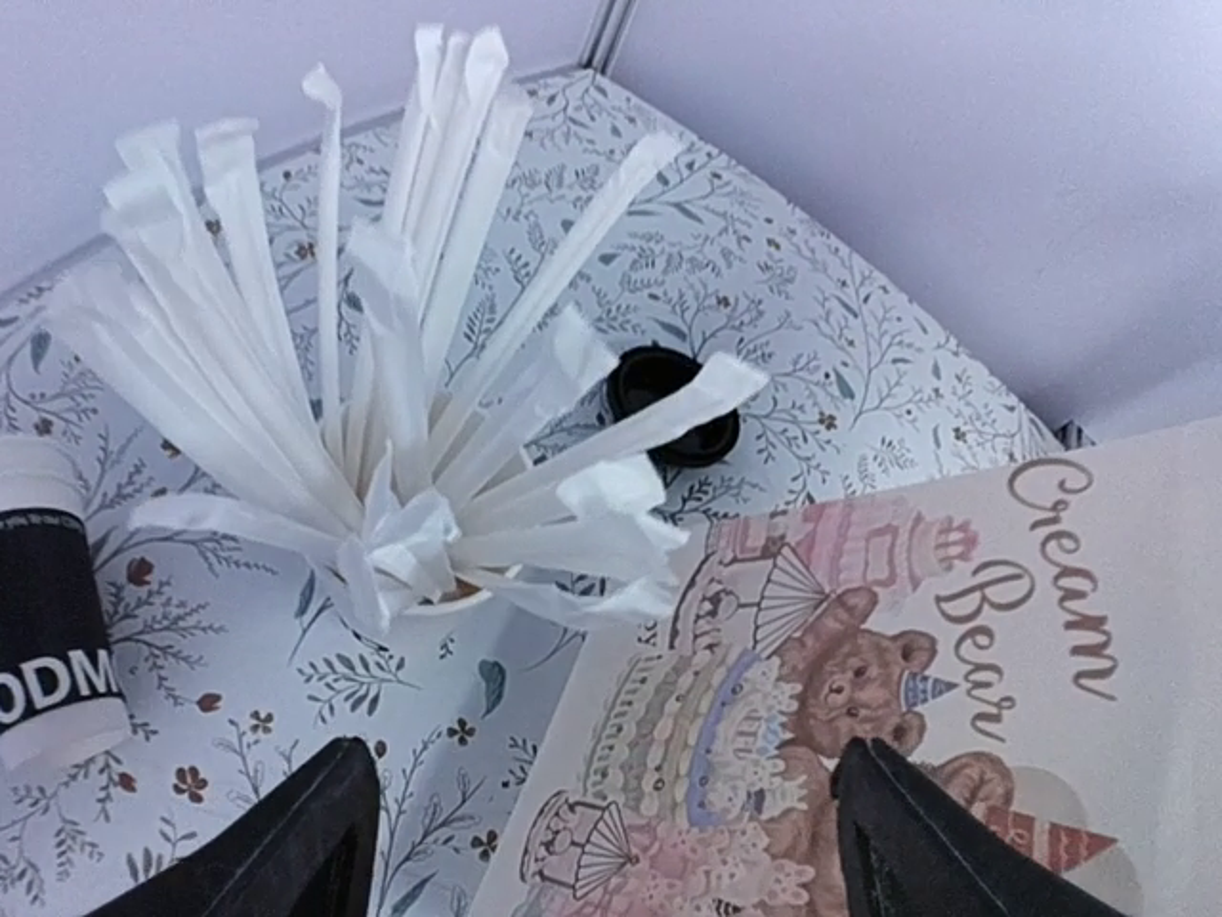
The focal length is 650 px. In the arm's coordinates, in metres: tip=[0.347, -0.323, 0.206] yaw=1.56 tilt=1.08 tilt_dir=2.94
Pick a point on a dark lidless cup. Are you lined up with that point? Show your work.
Dark lidless cup: pixel (62, 698)
Spot straight below the gripper: (451, 812)
Gap right in the picture ≈ -0.160 m
Gap up in the picture ≈ 0.009 m
Picture right, in the arm's axes = (cos(yaw), sin(yaw)) = (cos(1.56), sin(1.56)) = (0.011, 1.000)
Picture up, in the arm's axes = (-sin(yaw), cos(yaw)) = (-1.000, 0.011)
Move = gap right × picture right + gap up × picture up = -0.160 × (0.011, 1.000) + 0.009 × (-1.000, 0.011) = (-0.011, -0.160) m
Goal = tip + move = (0.347, -0.323) + (-0.011, -0.160) = (0.336, -0.483) m
Length of the move = √((-0.011)² + (-0.160)²) = 0.160 m
Lined up (within 0.02 m)? 0.160 ≥ 0.02, so no
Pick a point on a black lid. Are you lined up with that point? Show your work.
Black lid: pixel (652, 373)
Spot straight below the gripper: (451, 812)
Gap right in the picture ≈ 0.097 m
Gap up in the picture ≈ 0.266 m
Picture right, in the arm's axes = (cos(yaw), sin(yaw)) = (cos(1.56), sin(1.56)) = (0.011, 1.000)
Picture up, in the arm's axes = (-sin(yaw), cos(yaw)) = (-1.000, 0.011)
Move = gap right × picture right + gap up × picture up = 0.097 × (0.011, 1.000) + 0.266 × (-1.000, 0.011) = (-0.265, 0.100) m
Goal = tip + move = (0.347, -0.323) + (-0.265, 0.100) = (0.082, -0.223) m
Length of the move = √((-0.265)² + 0.100²) = 0.283 m
Lined up (within 0.02 m)? 0.283 ≥ 0.02, so no
